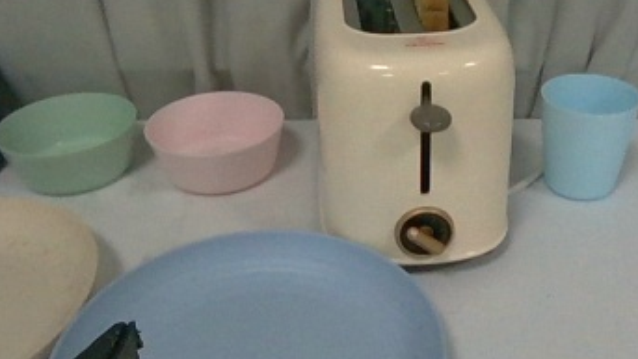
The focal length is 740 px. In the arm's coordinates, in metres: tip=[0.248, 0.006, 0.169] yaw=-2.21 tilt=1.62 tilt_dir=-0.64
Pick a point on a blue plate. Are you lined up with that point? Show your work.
Blue plate: at (294, 358)
Going straight down, the gripper lands: below the picture
Offset right in the picture: about -0.049 m
Offset up in the picture: about 0.261 m
Picture right, in the arm's axes = (cos(yaw), sin(yaw)) = (cos(-2.21), sin(-2.21)) = (-0.597, -0.803)
Picture up, in the arm's axes = (-sin(yaw), cos(yaw)) = (0.803, -0.597)
Move = offset right * picture right + offset up * picture up = -0.049 * (-0.597, -0.803) + 0.261 * (0.803, -0.597) = (0.239, -0.116) m
Goal = tip + move = (0.248, 0.006) + (0.239, -0.116) = (0.487, -0.110) m
Length of the move = sqrt(0.239^2 + (-0.116)^2) = 0.266 m
Lined up (within 0.02 m)? 0.266 >= 0.02, so no
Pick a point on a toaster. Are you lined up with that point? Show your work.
Toaster: at (413, 101)
Going straight down, the gripper lands: below the picture
Offset right in the picture: about 0.026 m
Offset up in the picture: about 0.334 m
Picture right, in the arm's axes = (cos(yaw), sin(yaw)) = (cos(-2.21), sin(-2.21)) = (-0.597, -0.803)
Picture up, in the arm's axes = (-sin(yaw), cos(yaw)) = (0.803, -0.597)
Move = offset right * picture right + offset up * picture up = 0.026 * (-0.597, -0.803) + 0.334 * (0.803, -0.597) = (0.253, -0.220) m
Goal = tip + move = (0.248, 0.006) + (0.253, -0.220) = (0.501, -0.214) m
Length of the move = sqrt(0.253^2 + (-0.220)^2) = 0.335 m
Lined up (within 0.02 m)? 0.335 >= 0.02, so no
